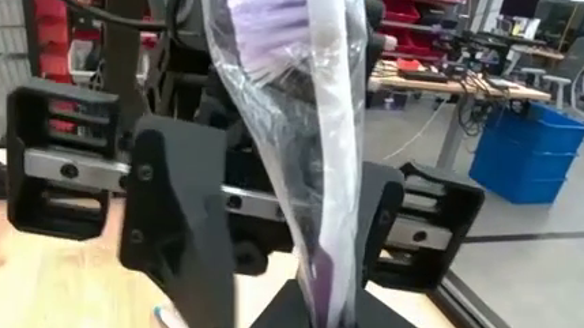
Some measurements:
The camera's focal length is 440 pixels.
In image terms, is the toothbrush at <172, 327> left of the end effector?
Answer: Yes.
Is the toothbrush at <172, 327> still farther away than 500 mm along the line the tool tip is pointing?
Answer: No.
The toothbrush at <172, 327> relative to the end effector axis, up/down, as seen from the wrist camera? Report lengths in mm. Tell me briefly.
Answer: 192 mm down in the tool frame.
